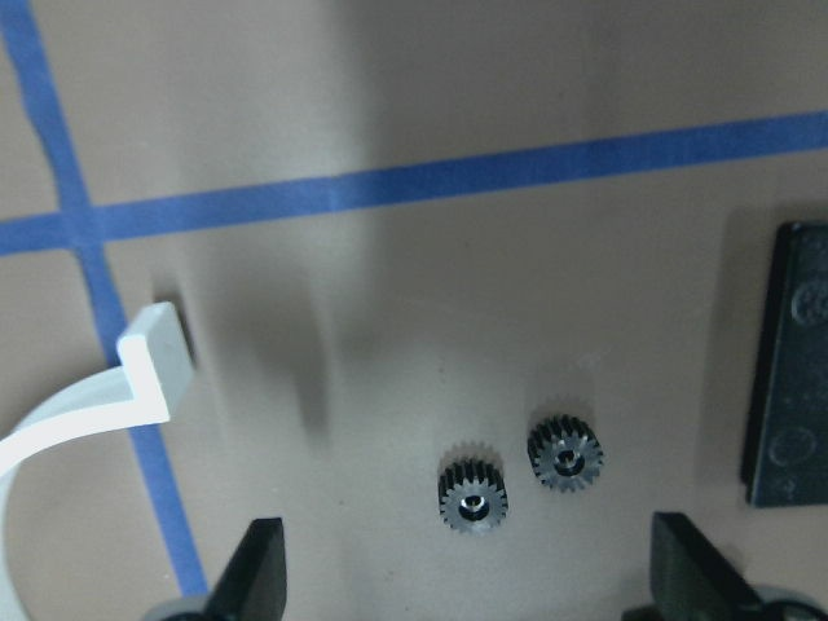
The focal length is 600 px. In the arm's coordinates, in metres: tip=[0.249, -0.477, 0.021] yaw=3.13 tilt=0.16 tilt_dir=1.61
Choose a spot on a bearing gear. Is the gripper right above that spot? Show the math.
Bearing gear: pixel (564, 449)
Spot straight below the gripper: (456, 471)
Error right in the picture ≈ 0.032 m
Error up in the picture ≈ 0.010 m
Picture right, in the arm's axes = (cos(yaw), sin(yaw)) = (cos(3.13), sin(3.13)) = (-1.000, 0.012)
Picture up, in the arm's axes = (-sin(yaw), cos(yaw)) = (-0.012, -1.000)
Move = error right · picture right + error up · picture up = 0.032 · (-1.000, 0.012) + 0.010 · (-0.012, -1.000) = (-0.032, -0.010) m
Target = tip + move = (0.249, -0.477) + (-0.032, -0.010) = (0.217, -0.487) m
Distance to move = √((-0.032)² + (-0.010)²) = 0.034 m
Lined up (within 0.02 m)? 0.034 ≥ 0.02, so no
